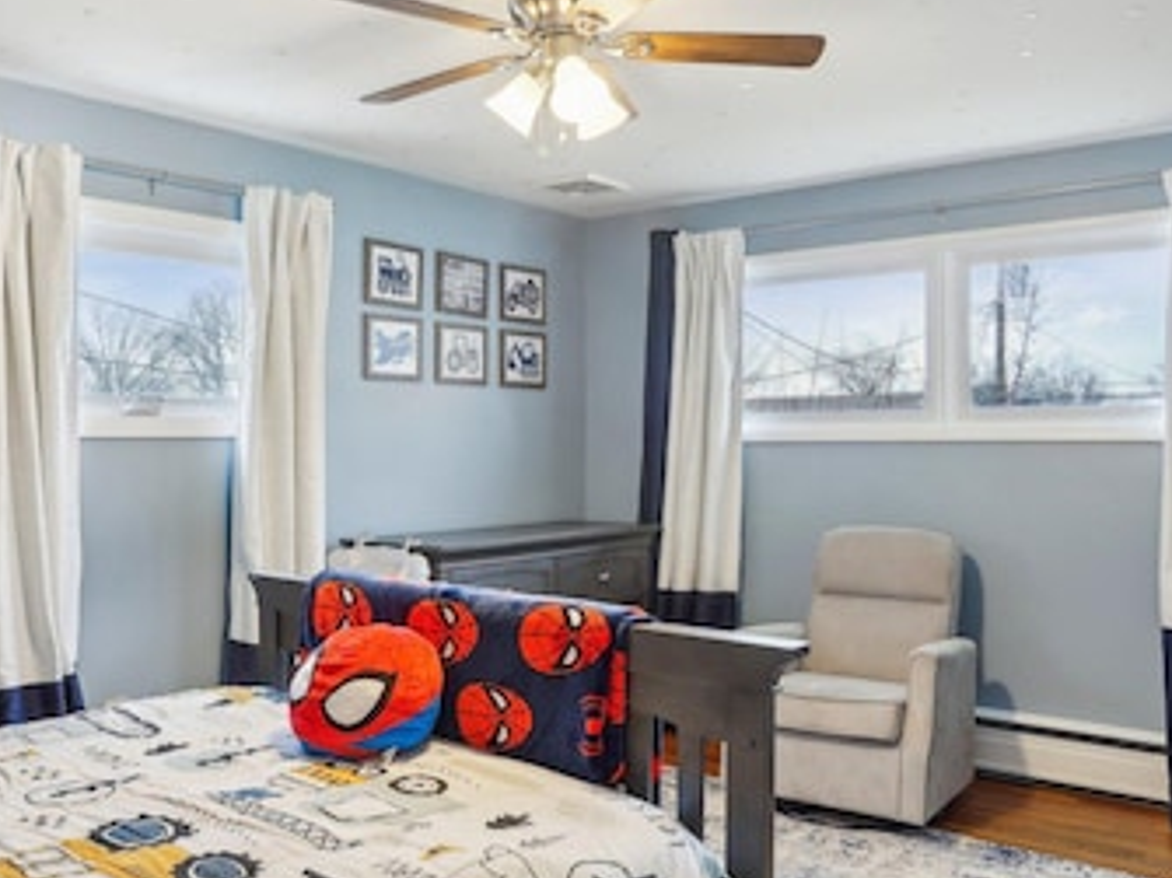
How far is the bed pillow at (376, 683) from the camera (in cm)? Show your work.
Edges: (289, 692), (443, 692)
True size ≈ 30.9 cm
Apparent size = 443 - 289 = 154 px
Focal length ≈ 1150 px
Distance from the camera = focal length * true size / apparent size = 1150 * 30.9 / 154 = 230.7 cm
